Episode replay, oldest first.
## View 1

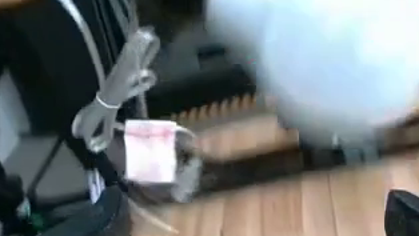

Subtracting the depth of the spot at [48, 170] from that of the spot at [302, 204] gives -201.9cm.
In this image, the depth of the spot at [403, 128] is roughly 67.4cm.
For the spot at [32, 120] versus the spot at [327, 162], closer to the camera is the spot at [327, 162].
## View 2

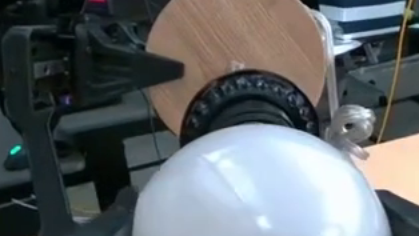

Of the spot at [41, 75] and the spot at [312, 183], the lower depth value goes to the spot at [312, 183].
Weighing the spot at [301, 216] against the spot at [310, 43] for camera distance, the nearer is the spot at [301, 216].
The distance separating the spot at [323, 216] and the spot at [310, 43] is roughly 24.7cm.
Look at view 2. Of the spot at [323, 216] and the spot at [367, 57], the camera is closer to the spot at [323, 216].
